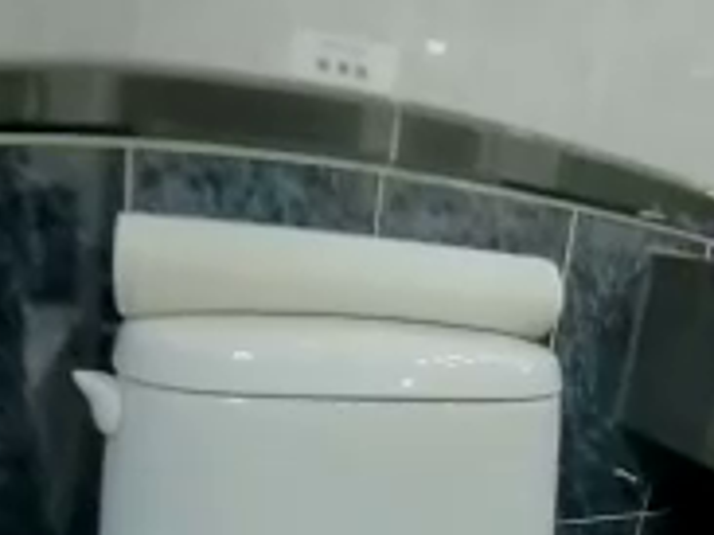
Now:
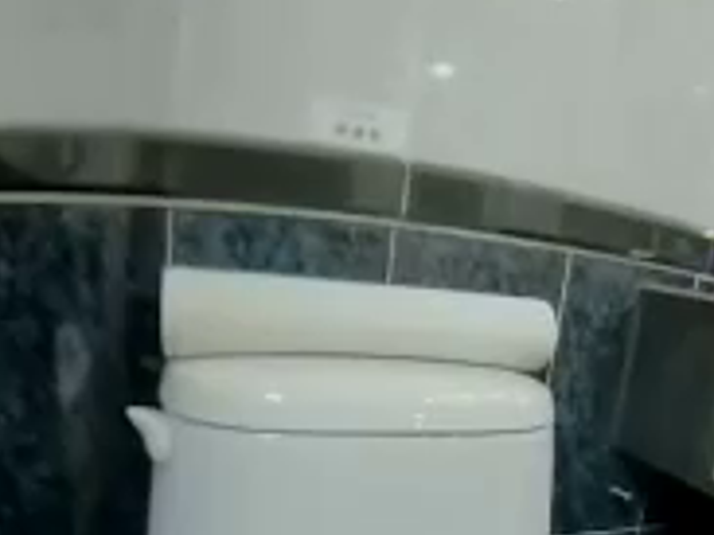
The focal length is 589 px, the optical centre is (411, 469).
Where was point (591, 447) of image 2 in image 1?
[595, 424]
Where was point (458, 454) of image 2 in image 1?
[453, 424]
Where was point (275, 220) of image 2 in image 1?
[247, 164]
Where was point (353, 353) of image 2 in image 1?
[334, 312]
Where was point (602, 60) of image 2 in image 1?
[610, 5]
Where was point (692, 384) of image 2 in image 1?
[706, 358]
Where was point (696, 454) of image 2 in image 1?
[710, 433]
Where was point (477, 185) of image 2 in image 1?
[473, 131]
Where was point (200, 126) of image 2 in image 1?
[166, 60]
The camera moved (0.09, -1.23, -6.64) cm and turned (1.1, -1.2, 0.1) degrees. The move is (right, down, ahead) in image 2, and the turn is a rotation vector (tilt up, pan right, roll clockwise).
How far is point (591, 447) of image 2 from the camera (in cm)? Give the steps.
In image 1: (595, 424)
Lens distortion: small
Corrected for the turn = (595, 424) rotated by (-1.1, 1.2, -0.1) degrees = (608, 435)
Disparity in x = 608 − 591 = 17 px
Pixels from centre = 608 − 411 = 197 px
Depth = (focal length × move right − pixels from centre × move ahead) / disparity = (589 × 0.09 − 197 × (-6.64)) / 17 = (53.01 − (-1308.08)) / 17 = 1361.09 / 17 = 80.1 cm
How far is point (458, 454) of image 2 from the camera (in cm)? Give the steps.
In image 1: (453, 424)
Lens distortion: small
Corrected for the turn = (453, 424) rotated by (-1.1, 1.2, -0.1) degrees = (465, 435)
Disparity in y = 435 − 454 = -19 px
Pixels from centre = 435 − 469 = -34 px
Depth = (focal length × move down − pixels from centre × move ahead) / disparity = (589 × (-1.23) − (-34) × (-6.64)) / (-19) = (-724.47 − 225.76) / (-19) = -950.23 / (-19) = 50.0 cm
